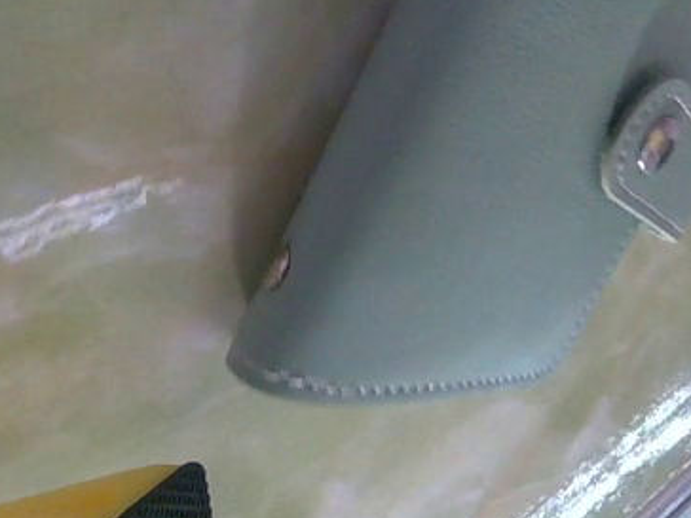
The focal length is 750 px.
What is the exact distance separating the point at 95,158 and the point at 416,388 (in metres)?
0.058

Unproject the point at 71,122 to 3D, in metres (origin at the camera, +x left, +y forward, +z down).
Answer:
(0.030, 0.088, -0.015)

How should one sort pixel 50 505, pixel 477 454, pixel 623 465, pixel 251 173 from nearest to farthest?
pixel 50 505 → pixel 251 173 → pixel 477 454 → pixel 623 465

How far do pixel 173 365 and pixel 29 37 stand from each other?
0.050 meters

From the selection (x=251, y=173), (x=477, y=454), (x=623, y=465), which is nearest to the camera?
(x=251, y=173)

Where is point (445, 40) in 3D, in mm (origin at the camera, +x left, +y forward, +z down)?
(-12, 91, -27)

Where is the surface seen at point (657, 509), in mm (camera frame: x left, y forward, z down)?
(-119, 275, 96)

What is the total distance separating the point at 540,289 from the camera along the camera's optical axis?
0.124 meters

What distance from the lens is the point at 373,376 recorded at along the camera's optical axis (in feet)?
0.360

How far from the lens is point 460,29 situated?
0.090m

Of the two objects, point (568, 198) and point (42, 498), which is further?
point (568, 198)

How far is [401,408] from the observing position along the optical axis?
0.486ft

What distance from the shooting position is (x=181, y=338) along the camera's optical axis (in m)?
0.111

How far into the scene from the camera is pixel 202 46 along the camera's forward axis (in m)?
0.091

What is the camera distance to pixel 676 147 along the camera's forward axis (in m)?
0.119

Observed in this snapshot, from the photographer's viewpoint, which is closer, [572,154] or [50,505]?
[50,505]

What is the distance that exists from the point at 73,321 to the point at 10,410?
0.045 feet

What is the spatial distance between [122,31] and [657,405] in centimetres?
20.0

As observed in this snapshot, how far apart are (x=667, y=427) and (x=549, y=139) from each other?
0.172 meters

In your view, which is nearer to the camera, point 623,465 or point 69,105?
point 69,105

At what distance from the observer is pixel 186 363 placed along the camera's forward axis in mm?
113

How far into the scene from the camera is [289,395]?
105 mm

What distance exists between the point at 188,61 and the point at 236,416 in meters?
0.059
